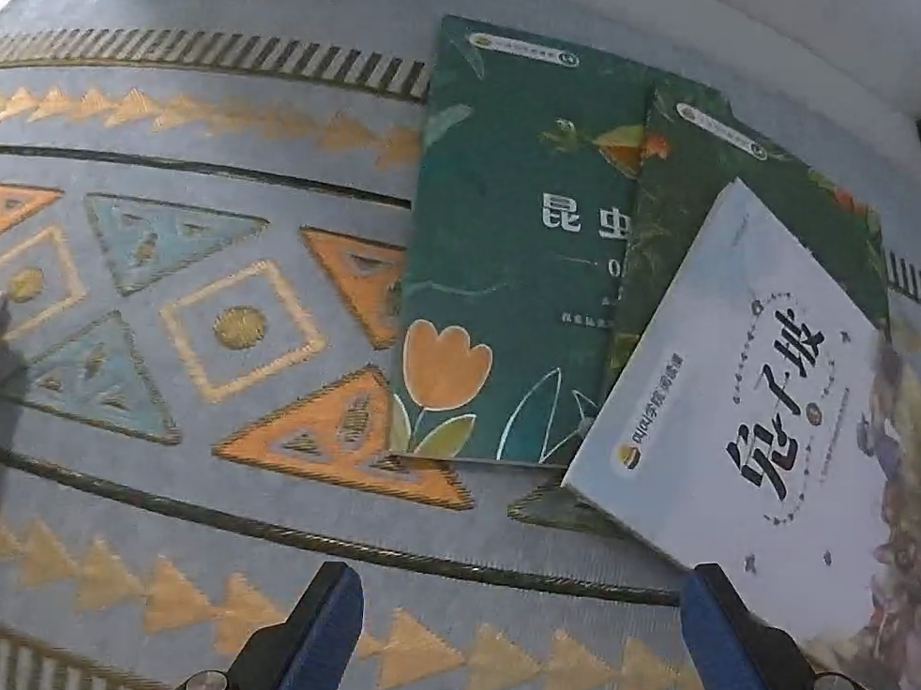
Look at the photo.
1. Does the green hardback book at pixel (535, 128) measure less than 2 in in width?
no
2. Ignoring left and right, is the green hardback book at pixel (535, 128) up or down from the white book at pixel (764, 437) in the picture?
up
3. which direction does the green hardback book at pixel (535, 128) need to be dragged to reach the white book at pixel (764, 437), right or left?
right
